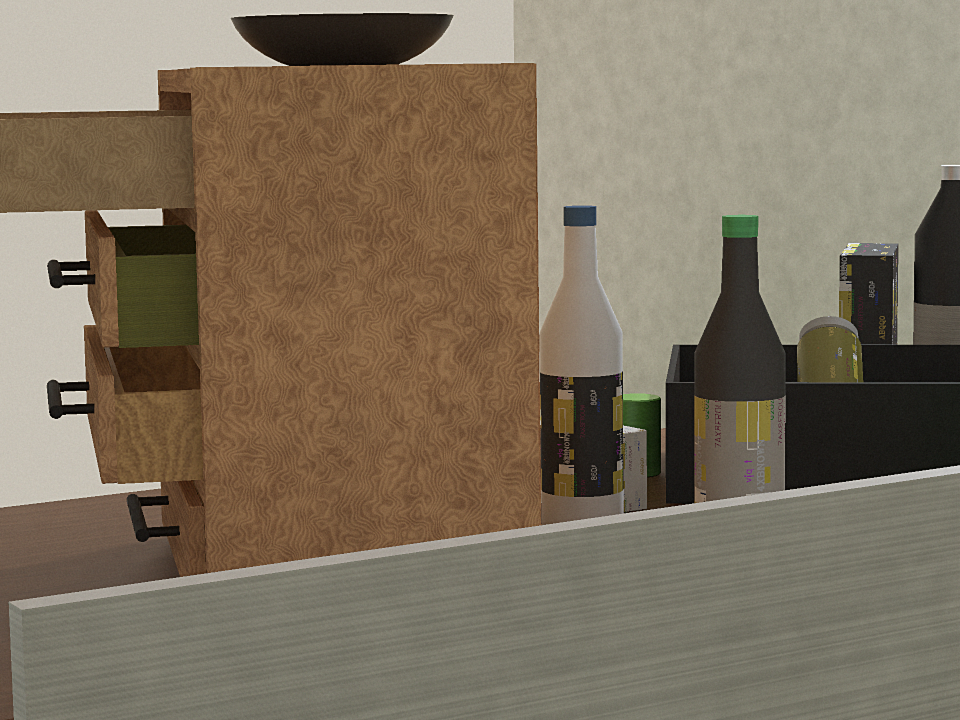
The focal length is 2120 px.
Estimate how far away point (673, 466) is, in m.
2.08
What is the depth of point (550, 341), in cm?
192.0
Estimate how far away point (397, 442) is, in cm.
160.3
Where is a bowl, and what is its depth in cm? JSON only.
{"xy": [342, 37], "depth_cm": 165.0}
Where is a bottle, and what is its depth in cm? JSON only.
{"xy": [739, 381], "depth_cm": 175.3}
